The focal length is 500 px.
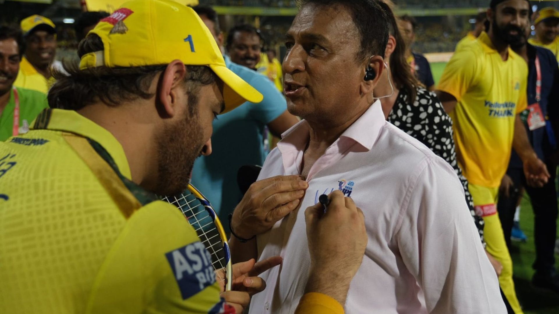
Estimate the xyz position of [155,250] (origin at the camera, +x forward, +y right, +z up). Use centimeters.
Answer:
(96, -24, -18)

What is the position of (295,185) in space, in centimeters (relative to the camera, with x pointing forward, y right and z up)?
(167, 5, -10)

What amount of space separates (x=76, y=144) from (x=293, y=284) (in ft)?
2.77

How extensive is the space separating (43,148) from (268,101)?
87.0 inches

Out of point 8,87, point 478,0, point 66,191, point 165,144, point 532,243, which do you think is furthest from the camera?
point 478,0

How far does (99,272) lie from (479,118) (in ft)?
12.1

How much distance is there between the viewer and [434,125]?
264 centimetres

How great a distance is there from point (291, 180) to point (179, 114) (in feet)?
1.74

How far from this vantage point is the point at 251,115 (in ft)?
10.6

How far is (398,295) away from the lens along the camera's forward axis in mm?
1543

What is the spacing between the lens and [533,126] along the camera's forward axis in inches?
174

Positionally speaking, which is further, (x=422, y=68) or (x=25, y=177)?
(x=422, y=68)

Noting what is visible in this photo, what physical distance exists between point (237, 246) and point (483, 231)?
2296mm

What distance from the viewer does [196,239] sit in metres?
1.04

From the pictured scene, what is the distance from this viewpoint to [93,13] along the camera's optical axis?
149 inches

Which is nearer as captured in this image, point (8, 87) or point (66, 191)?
point (66, 191)

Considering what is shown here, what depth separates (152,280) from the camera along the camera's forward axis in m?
0.96

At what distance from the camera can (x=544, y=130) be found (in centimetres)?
493

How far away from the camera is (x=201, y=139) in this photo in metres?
1.37

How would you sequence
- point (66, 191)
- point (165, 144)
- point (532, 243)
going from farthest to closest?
point (532, 243) > point (165, 144) > point (66, 191)

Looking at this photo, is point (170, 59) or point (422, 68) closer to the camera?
point (170, 59)

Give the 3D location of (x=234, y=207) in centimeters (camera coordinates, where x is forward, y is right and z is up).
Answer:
(323, -29, -33)

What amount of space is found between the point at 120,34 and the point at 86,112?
235 mm
